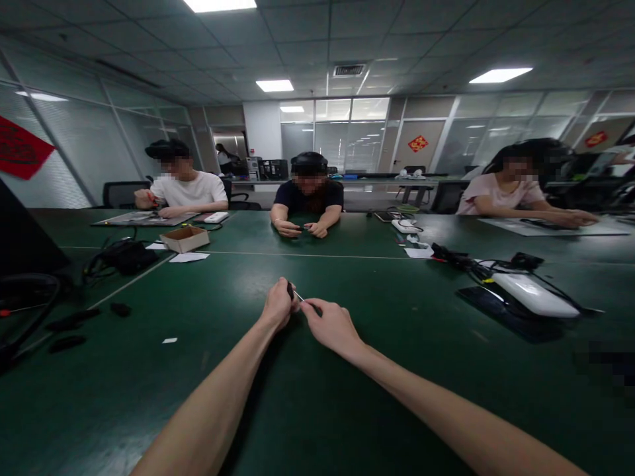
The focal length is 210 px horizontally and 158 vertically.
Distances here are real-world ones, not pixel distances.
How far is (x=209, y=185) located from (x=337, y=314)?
4.556 feet

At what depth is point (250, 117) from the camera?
15.842 ft

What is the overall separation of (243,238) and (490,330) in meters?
0.785

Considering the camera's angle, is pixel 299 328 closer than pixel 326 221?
Yes

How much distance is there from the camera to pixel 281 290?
40.0 cm

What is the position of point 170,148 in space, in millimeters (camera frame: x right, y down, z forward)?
(-807, -650, 1063)

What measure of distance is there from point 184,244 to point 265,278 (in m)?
0.349

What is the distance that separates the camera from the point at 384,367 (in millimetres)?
261

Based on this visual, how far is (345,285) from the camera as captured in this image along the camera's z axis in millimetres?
538

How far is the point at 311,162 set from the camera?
3.193ft

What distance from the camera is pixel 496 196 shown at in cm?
138.1

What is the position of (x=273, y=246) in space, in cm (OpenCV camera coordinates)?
(-17.1, 4.3, 77.7)

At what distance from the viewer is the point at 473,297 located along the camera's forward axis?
0.508m

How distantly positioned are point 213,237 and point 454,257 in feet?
2.889

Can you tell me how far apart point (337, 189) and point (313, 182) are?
0.697 feet

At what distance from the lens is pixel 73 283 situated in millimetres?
465

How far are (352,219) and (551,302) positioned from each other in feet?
2.536

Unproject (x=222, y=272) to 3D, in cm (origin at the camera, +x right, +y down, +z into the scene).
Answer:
(-28.8, 14.0, 59.6)

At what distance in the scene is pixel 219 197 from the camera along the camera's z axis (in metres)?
1.320
